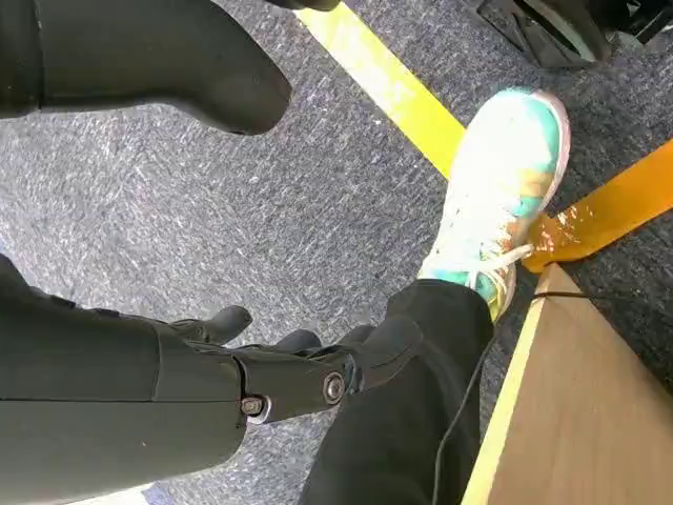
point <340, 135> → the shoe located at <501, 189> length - 11.2 inches
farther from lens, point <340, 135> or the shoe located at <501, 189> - Point <340, 135>
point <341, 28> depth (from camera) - 26.3 inches
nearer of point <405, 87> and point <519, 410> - Point <519, 410>
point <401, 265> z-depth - 28.0 inches
